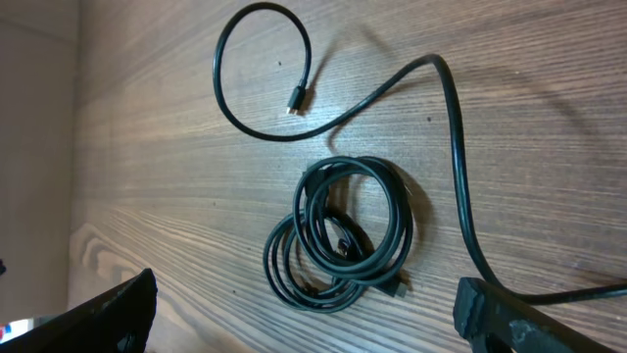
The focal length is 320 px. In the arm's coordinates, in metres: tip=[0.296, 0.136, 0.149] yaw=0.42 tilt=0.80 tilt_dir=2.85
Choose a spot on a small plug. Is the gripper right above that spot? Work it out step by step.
Small plug: pixel (295, 103)
Where the gripper would land: (452, 236)
Offset right in the picture: about -0.138 m
Offset up in the picture: about 0.115 m
Picture right, in the arm's axes = (cos(yaw), sin(yaw)) = (cos(0.42), sin(0.42)) = (0.913, 0.408)
Picture up, in the arm's axes = (-sin(yaw), cos(yaw)) = (-0.408, 0.913)
Move = offset right * picture right + offset up * picture up = -0.138 * (0.913, 0.408) + 0.115 * (-0.408, 0.913) = (-0.173, 0.049) m
Goal = tip + move = (0.296, 0.136) + (-0.173, 0.049) = (0.123, 0.185) m
Distance to move = sqrt((-0.173)^2 + 0.049^2) = 0.180 m
Lined up (within 0.02 m)? 0.180 >= 0.02, so no
